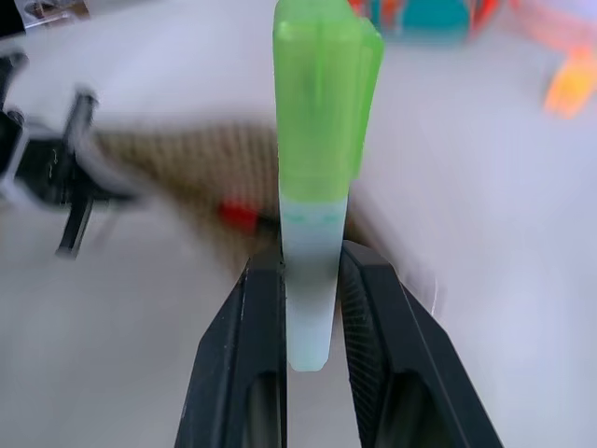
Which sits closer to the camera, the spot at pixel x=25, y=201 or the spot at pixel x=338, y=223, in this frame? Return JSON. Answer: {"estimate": "spot at pixel x=338, y=223"}
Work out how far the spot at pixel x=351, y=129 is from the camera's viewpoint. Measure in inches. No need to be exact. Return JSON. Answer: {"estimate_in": 3}
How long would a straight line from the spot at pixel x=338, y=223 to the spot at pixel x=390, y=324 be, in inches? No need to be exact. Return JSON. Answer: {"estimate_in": 1}
